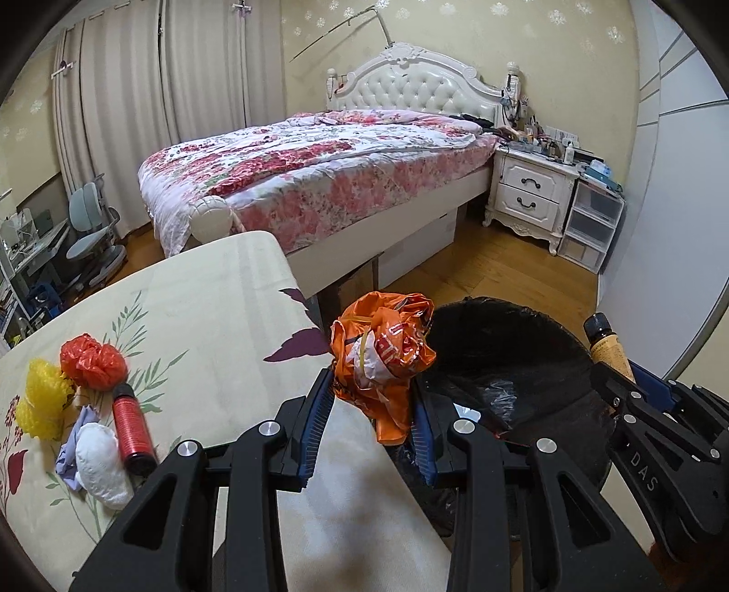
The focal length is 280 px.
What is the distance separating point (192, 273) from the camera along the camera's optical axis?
282 mm

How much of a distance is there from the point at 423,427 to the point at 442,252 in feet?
4.985

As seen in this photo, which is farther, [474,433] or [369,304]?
[369,304]

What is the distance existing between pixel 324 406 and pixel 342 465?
0.068 m

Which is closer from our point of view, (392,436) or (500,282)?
(392,436)

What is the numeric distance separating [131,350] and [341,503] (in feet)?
0.753

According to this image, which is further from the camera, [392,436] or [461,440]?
[392,436]

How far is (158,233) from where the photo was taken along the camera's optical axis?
0.554 meters

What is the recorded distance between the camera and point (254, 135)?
1.715m

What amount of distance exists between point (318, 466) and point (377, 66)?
284.5 cm

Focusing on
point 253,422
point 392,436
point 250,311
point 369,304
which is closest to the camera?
point 392,436

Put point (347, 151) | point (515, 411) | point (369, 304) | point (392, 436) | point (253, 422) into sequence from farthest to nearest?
point (347, 151) > point (515, 411) > point (253, 422) > point (369, 304) > point (392, 436)

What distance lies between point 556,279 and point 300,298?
1.574 meters

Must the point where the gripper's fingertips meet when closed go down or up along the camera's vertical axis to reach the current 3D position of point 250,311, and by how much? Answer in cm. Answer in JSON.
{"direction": "up", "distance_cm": 3.0}

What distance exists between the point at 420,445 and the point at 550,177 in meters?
1.778

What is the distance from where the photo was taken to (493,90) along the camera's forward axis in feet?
4.658

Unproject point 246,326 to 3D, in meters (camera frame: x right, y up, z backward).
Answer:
(-0.100, -0.017, -0.219)

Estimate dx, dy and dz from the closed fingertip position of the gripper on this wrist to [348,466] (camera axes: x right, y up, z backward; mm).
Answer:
(-10, -56, -10)

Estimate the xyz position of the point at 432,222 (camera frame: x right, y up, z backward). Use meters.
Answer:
(0.326, 0.410, -1.304)

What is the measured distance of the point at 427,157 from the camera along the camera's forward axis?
97.6cm

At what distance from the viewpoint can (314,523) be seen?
113 millimetres

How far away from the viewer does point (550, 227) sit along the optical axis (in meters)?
1.417

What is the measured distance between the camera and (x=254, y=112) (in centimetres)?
236.1

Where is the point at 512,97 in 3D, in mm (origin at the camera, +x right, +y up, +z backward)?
(1022, 1460, -1341)

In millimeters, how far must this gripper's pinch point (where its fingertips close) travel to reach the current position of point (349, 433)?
50

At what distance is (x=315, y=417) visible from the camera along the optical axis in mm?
86

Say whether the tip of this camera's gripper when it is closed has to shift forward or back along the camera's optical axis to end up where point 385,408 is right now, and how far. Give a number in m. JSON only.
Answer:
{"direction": "back", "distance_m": 0.029}
